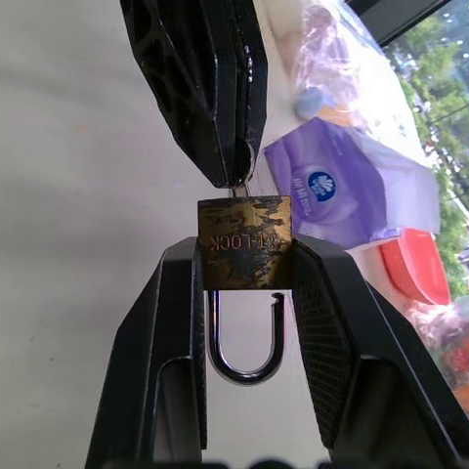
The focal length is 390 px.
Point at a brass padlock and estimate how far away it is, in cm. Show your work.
Location: (245, 234)
Edge pixels: (199, 244), (291, 242)
Size in pixels = √((291 − 199)² + (244 − 242)²) = 92 px
Actual size ≈ 2.3 cm
Distance from the camera = focal length × actual size / size in pixels = 390 × 2.3 / 92 = 9.7 cm
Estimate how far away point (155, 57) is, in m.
0.102
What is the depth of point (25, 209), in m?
0.178
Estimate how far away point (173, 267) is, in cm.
8.0
